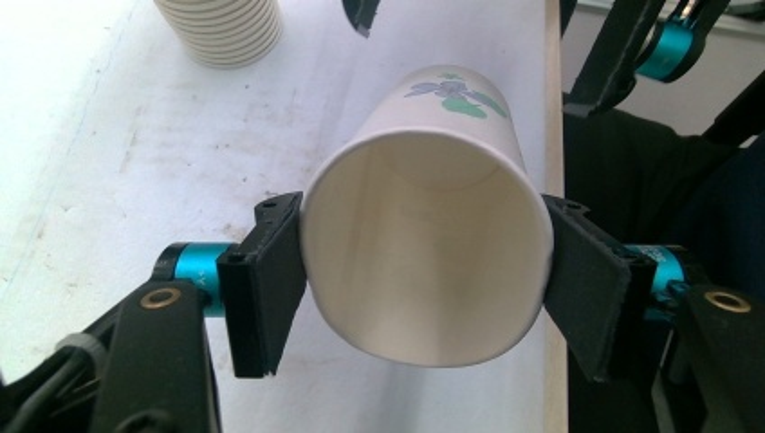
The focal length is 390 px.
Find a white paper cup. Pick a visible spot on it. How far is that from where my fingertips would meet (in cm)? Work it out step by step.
Where the fingertips would meet: pixel (415, 242), depth ~ 11.4 cm
White paper cup: pixel (426, 228), depth ~ 14.8 cm
Ahead = object depth - fingertip depth = 14.8 - 11.4 = 3.4 cm
Right of the fingertips ~ 0.7 cm
Down from the fingertips ~ -0.3 cm
Distance = sqrt(ahead**2 + right**2 + down**2) = sqrt(3.4**2 + 0.7**2 + (-0.3)**2) = 3.5 cm
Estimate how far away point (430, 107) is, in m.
0.091
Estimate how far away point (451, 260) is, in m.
0.132
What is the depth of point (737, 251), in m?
0.257
